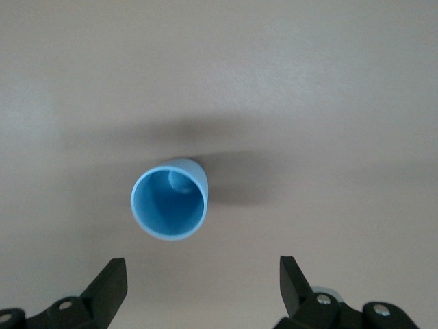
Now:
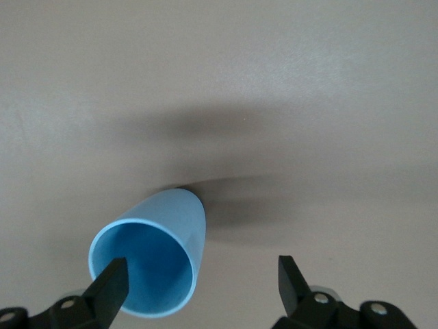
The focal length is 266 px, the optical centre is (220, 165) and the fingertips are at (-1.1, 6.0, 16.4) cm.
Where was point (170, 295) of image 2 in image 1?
[186, 226]
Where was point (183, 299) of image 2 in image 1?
[194, 226]
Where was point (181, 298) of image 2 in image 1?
[193, 226]
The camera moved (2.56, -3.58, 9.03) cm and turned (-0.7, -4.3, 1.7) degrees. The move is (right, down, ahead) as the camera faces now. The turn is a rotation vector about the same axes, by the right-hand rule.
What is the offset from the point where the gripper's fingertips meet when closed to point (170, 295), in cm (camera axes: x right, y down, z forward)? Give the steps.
Same point in image 1: (186, 226)
Lens distortion: small
Corrected for the turn = (186, 226) rotated by (0.7, 4.3, -1.7) degrees = (208, 223)
Parallax in y = 223 − 295 = -72 px
Pixels from centre = 223 − 165 = 58 px
Depth = (focal length × move down − pixels from centre × move ahead) / parallax = (266 × (-3.58) − 58 × 9.03) / (-72) = (-952.28 − 523.74) / (-72) = -1476.02 / (-72) = 20.5 cm
Right of the camera = (x − centre x) × depth / focal length = (170 − 220) × 20.5 / 266 = -3.9 cm
Down from the camera = (y − centre y) × depth / focal length = (295 − 165) × 20.5 / 266 = 10.0 cm
Offset = (right, down, depth) − fingertips = (-3.9, 10.0, 20.5) − (-1.1, 6.0, 16.4) = (-2.8, 4.0, 4.1) cm
Between the fingers? no
